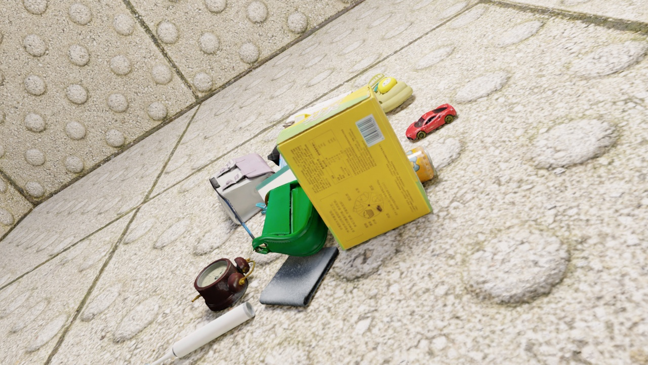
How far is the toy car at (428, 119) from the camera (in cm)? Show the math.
Edge pixels: (405, 136), (454, 108)
Physical size parallel to the image plane ≈ 11.1 cm
Apparent size = sqrt((454 - 405)^2 + (136 - 108)^2) = 56 px
Focal length ≈ 460 px
Distance = focal length * physical size / apparent size = 460 * 11.1 / 56 = 91.2 cm
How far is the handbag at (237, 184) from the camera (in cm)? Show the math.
Edge pixels: (223, 209), (271, 168)
Physical size parallel to the image plane ≈ 15.2 cm
Apparent size = sqrt((271 - 223)^2 + (209 - 168)^2) = 63 px
Distance = focal length * physical size / apparent size = 460 * 15.2 / 63 = 111.0 cm
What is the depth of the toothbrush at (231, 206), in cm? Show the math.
Edge pixels: (210, 178), (252, 239)
Physical size parallel to the image plane ≈ 15.5 cm
Apparent size = sqrt((252 - 210)^2 + (239 - 178)^2) = 74 px
Distance = focal length * physical size / apparent size = 460 * 15.5 / 74 = 96.4 cm
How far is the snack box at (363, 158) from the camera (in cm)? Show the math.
Edge pixels: (321, 111), (386, 232)
Physical size parallel to the image plane ≈ 20.9 cm
Apparent size = sqrt((386 - 321)^2 + (232 - 111)^2) = 137 px
Distance = focal length * physical size / apparent size = 460 * 20.9 / 137 = 70.2 cm
